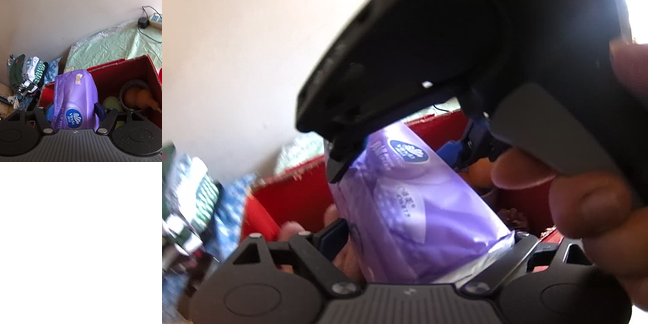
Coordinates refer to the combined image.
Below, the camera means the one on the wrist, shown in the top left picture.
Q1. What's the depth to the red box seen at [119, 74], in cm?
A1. 19.1cm

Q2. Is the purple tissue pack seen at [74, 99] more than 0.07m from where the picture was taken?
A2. yes

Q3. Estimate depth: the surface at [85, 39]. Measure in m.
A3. 0.506m

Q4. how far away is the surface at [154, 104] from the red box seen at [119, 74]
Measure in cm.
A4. 10.0cm

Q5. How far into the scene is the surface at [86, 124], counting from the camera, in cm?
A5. 9.9cm

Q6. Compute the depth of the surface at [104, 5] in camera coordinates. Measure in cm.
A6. 33.7cm

